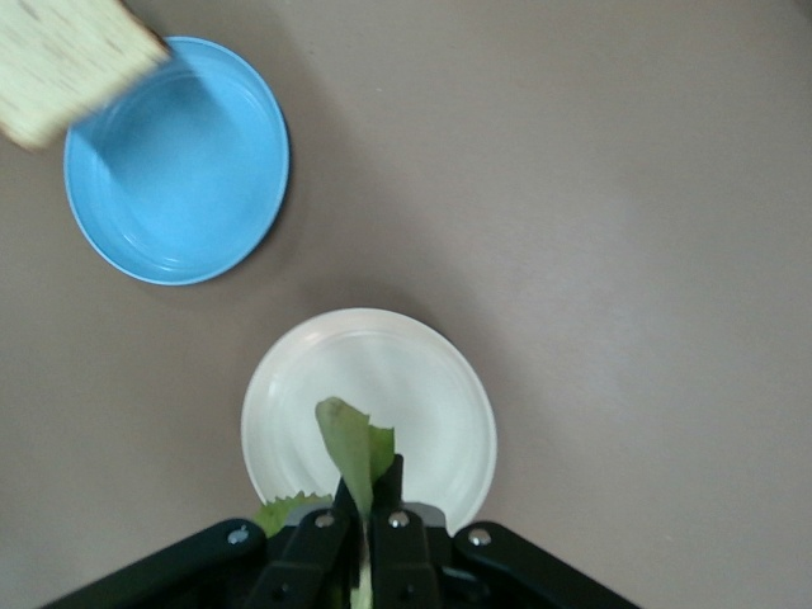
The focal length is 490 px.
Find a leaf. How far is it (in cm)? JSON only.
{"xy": [272, 517], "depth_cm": 16.5}
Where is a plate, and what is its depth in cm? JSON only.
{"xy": [175, 170], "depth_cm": 41.0}
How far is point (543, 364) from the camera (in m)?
0.376
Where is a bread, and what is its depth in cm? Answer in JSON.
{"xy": [71, 53], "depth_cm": 30.6}
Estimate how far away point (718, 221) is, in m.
0.355
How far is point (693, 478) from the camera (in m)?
0.362
